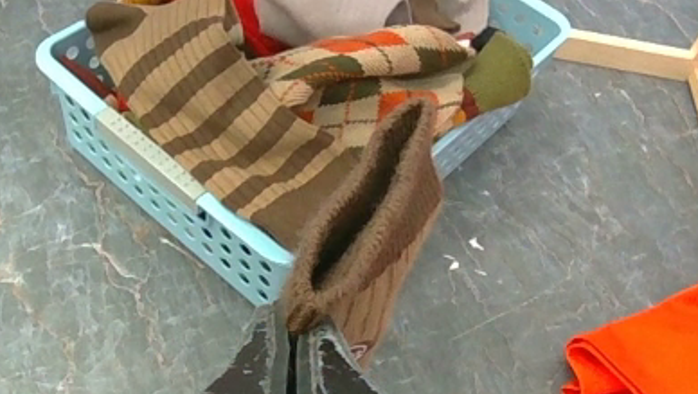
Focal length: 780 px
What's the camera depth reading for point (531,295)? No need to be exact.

roughly 498 millimeters

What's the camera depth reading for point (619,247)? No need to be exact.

roughly 536 millimeters

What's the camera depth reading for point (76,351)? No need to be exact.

roughly 416 millimeters

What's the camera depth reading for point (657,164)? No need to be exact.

roughly 594 millimeters

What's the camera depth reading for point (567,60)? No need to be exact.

roughly 652 millimeters

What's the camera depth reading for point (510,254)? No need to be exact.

roughly 516 millimeters

